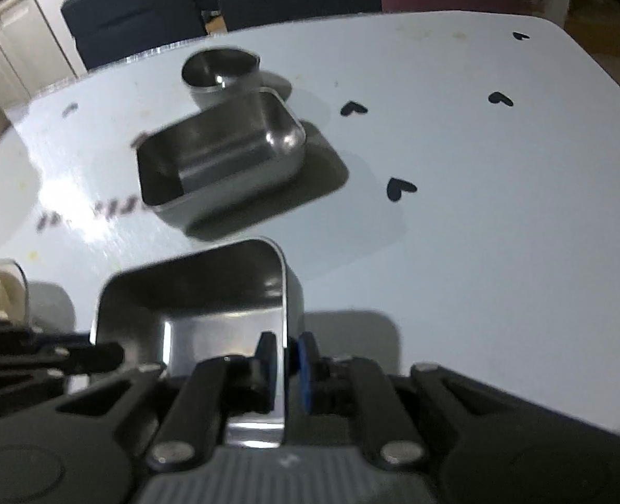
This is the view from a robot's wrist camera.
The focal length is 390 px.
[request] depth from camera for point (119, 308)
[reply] Roughly 180 mm
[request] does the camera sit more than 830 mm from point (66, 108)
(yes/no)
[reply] No
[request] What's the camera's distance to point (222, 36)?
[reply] Roughly 506 mm
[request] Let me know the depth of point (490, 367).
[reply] Roughly 204 mm
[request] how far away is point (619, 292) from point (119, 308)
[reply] Roughly 322 mm
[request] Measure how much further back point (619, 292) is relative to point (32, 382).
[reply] Roughly 104 mm
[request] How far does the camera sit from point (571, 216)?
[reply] Roughly 251 mm
